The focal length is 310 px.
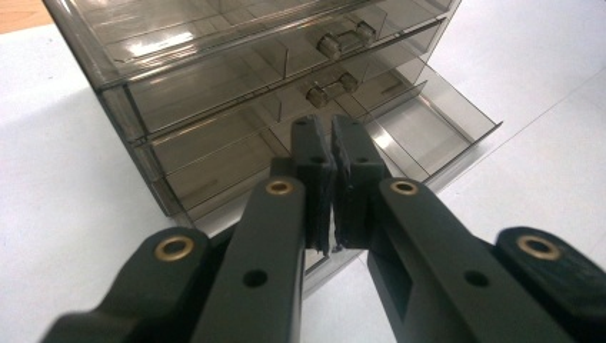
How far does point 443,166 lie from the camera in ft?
0.75

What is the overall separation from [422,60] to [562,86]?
17.8 cm

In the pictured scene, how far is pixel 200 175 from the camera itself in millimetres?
198

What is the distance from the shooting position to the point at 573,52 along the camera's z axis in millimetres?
354

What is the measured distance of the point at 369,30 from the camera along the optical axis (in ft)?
0.54

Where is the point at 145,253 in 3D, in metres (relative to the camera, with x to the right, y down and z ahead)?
(-0.031, 0.016, 0.060)

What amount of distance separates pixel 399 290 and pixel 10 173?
232mm

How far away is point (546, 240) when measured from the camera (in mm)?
63

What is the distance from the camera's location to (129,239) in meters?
0.18

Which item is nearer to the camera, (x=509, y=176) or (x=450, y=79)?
(x=509, y=176)

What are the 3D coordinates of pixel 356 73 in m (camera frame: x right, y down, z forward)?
(0.035, -0.064, 0.202)

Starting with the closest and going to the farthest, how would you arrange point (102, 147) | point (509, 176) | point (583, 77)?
point (102, 147) < point (509, 176) < point (583, 77)

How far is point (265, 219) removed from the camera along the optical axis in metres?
0.07

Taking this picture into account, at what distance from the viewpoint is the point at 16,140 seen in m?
0.20

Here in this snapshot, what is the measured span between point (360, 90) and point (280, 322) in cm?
23.7

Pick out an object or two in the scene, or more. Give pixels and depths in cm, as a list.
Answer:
- bottom drawer (429, 129): 25.6 cm

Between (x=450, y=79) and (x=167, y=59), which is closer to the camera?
(x=167, y=59)

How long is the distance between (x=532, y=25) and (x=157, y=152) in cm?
45.2
